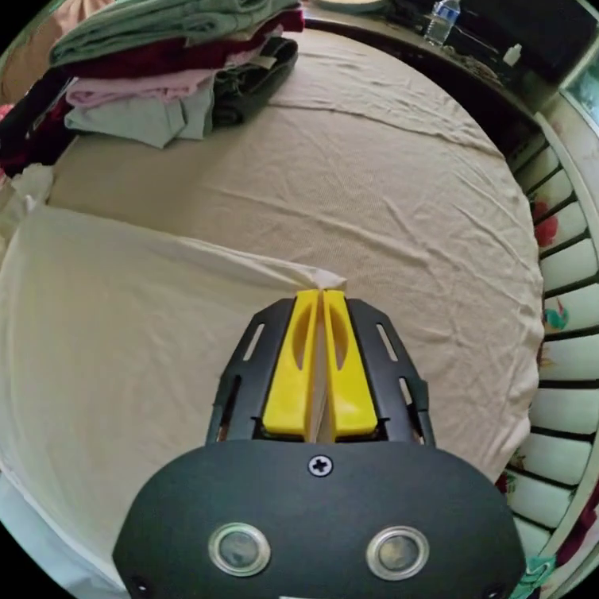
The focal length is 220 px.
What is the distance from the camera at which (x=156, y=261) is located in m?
0.207

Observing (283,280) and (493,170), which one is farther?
(493,170)

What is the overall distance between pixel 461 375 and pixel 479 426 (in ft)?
0.262

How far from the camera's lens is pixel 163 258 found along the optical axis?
0.682 ft

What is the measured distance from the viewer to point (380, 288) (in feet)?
0.710

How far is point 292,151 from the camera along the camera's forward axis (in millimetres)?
247

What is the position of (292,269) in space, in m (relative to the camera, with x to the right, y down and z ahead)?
(-0.007, -0.029, 0.213)

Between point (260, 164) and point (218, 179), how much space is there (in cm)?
5.3

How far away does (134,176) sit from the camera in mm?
229

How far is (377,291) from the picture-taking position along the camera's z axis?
0.215 meters

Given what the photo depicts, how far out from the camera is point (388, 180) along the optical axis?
0.248 metres

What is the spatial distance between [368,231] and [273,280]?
0.116 m

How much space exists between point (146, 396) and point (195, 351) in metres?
0.073

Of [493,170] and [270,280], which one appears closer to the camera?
[270,280]

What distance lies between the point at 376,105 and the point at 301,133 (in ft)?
0.574

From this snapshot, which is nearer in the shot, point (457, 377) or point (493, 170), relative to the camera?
point (457, 377)

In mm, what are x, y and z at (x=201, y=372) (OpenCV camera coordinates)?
(-91, 66, 189)

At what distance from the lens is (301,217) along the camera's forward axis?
22.7 centimetres

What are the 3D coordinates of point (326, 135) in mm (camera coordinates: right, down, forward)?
(34, -227, 258)

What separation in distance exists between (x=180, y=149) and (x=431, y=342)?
1.296 ft

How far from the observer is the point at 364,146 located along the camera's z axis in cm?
25.8
